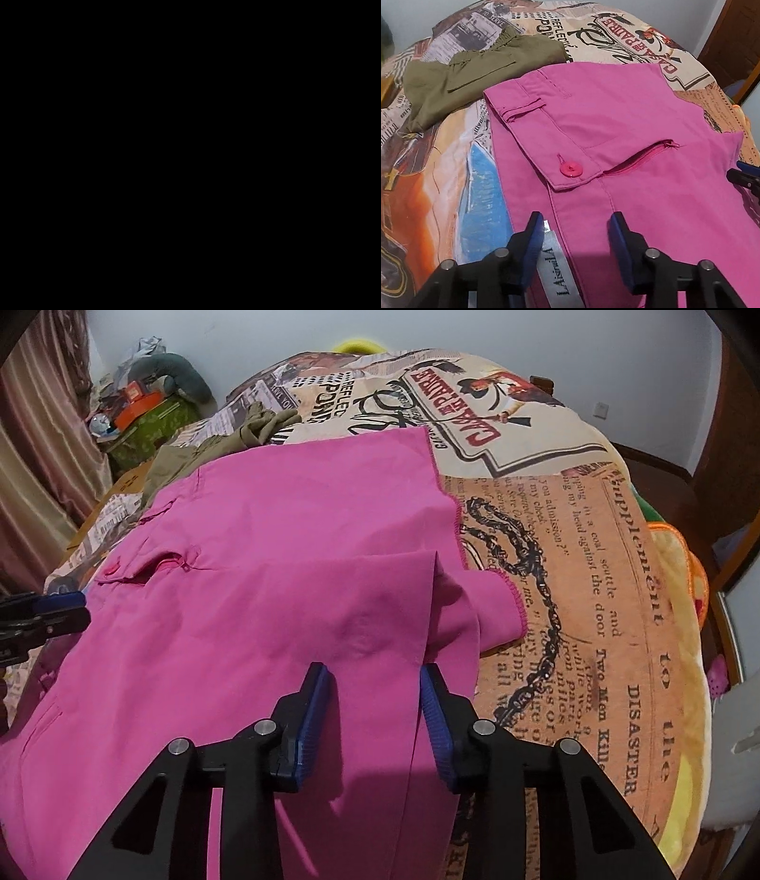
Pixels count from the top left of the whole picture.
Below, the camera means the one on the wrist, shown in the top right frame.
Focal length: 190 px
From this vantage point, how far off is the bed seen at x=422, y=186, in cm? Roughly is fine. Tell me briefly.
The camera is separated from the bed seen at x=422, y=186 by 16 cm.
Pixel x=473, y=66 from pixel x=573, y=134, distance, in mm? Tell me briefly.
The real-world distance between pixel x=473, y=66 and pixel x=573, y=134 is approximately 249 mm.
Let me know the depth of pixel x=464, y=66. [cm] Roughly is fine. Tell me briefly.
From the lens, pixel x=464, y=66 is about 29 cm away.
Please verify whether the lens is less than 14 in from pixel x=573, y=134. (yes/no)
yes
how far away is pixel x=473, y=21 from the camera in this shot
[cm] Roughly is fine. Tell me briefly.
The z-distance from the camera to pixel x=473, y=21 is 39 cm.
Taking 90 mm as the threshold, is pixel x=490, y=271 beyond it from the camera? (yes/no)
no
